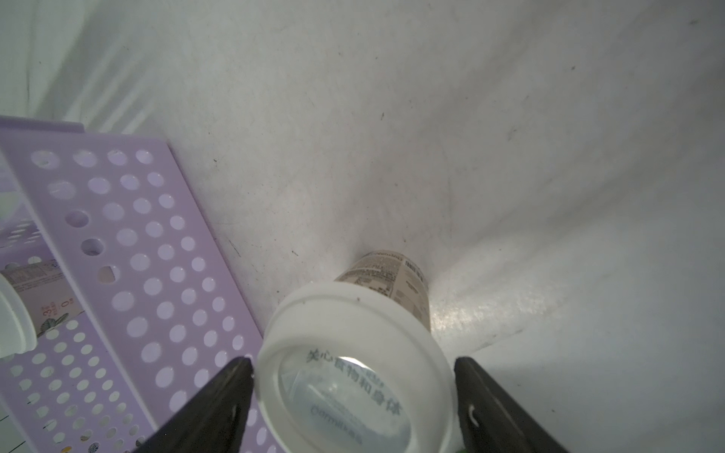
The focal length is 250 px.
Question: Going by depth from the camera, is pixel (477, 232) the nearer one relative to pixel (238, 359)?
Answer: no

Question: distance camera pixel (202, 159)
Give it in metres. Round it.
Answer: Pixel (202, 159) lies at roughly 0.18 metres from the camera.

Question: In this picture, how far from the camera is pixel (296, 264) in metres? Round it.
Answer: Pixel (296, 264) is at a depth of 0.17 metres.

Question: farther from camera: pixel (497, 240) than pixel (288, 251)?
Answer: no

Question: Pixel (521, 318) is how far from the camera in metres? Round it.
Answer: From the lens, pixel (521, 318) is about 0.13 metres away.

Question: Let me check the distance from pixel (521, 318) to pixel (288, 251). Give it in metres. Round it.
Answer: Pixel (521, 318) and pixel (288, 251) are 0.14 metres apart.

